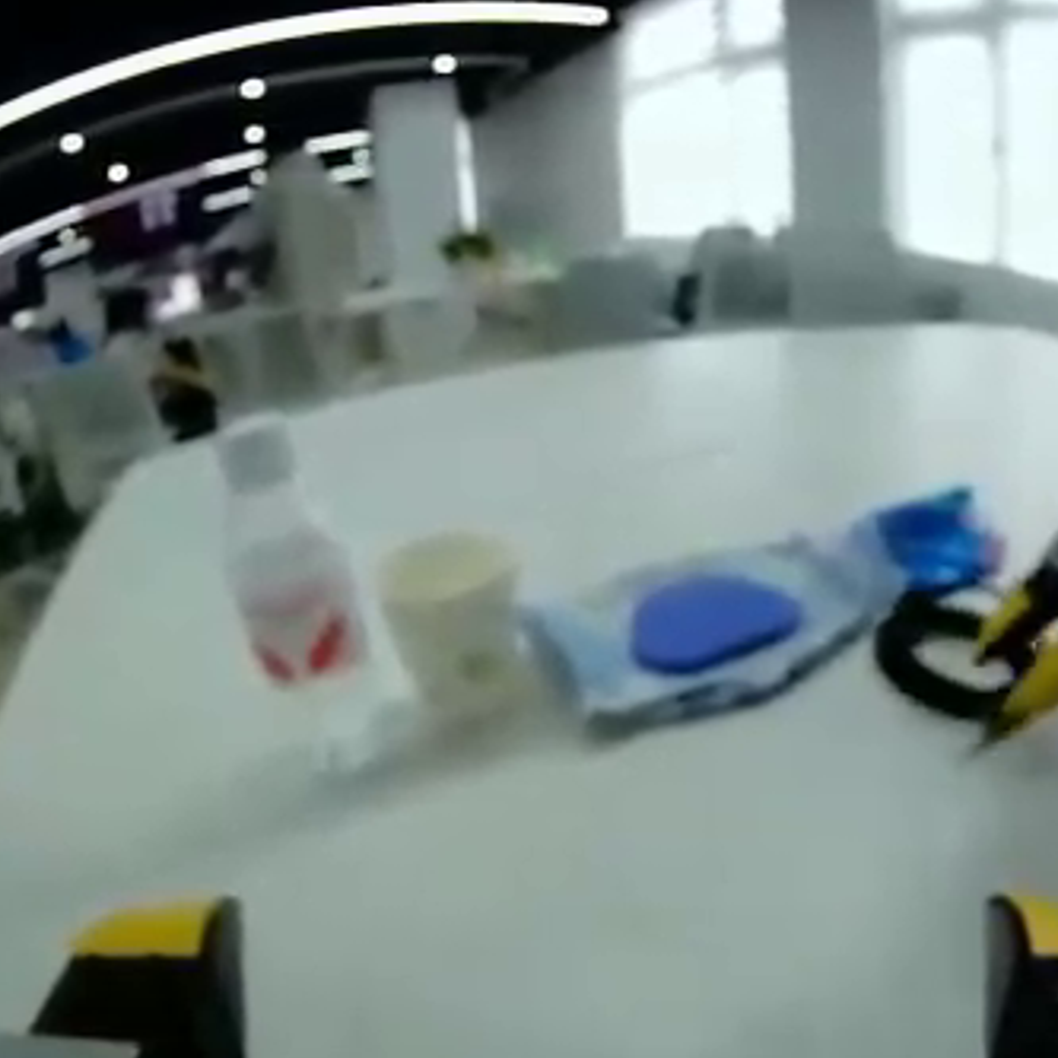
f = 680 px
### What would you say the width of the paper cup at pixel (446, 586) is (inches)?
Roughly 2.3in.

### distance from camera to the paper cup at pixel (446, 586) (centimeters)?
Roughly 30.8cm.

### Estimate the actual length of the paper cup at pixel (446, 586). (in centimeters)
Roughly 9.7cm.

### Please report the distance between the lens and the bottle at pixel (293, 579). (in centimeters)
Roughly 26.5cm.

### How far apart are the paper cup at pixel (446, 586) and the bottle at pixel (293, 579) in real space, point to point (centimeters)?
Roughly 7.3cm.

